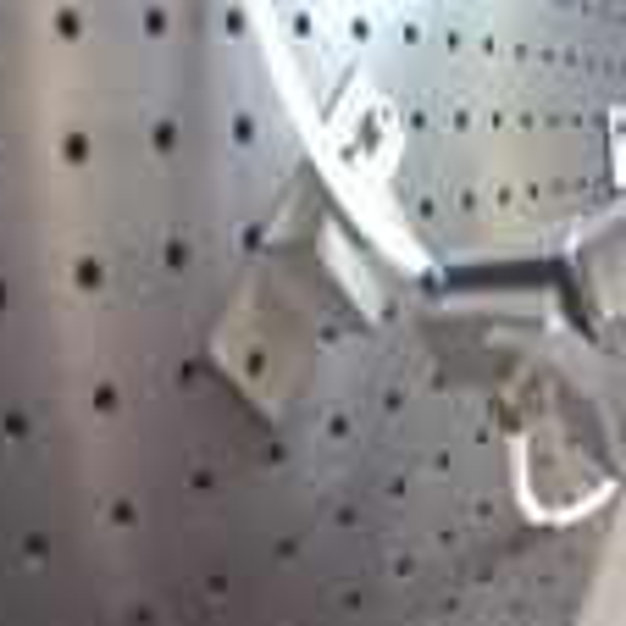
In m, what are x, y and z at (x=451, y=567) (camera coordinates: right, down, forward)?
(0.059, 0.082, 0.236)

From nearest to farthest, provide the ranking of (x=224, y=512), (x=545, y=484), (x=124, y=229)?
(x=124, y=229) < (x=224, y=512) < (x=545, y=484)

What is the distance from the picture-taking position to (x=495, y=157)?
246mm

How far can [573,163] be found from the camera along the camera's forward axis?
0.29 metres

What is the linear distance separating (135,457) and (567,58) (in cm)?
27.2

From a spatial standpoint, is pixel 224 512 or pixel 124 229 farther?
pixel 224 512

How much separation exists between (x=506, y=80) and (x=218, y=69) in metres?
0.15

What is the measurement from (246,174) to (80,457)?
0.08 metres

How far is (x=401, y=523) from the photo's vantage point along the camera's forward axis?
8.55 inches

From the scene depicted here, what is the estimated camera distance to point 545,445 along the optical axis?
27.6 centimetres

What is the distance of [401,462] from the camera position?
0.710 feet

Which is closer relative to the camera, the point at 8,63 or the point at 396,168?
the point at 8,63

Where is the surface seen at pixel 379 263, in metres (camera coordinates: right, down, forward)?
(0.024, -0.013, 0.207)

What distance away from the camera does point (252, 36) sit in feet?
0.57

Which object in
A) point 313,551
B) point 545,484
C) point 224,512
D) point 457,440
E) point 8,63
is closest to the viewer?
point 8,63

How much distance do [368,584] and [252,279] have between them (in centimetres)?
9.9

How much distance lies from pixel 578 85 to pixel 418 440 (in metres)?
0.18

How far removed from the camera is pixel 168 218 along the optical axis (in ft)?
0.52

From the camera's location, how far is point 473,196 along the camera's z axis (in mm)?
238

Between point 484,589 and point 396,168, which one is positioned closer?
point 396,168

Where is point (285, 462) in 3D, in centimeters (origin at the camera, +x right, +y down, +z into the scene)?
(-0.9, 3.6, 18.5)

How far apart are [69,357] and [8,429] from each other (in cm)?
2.6

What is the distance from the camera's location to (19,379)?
0.447ft
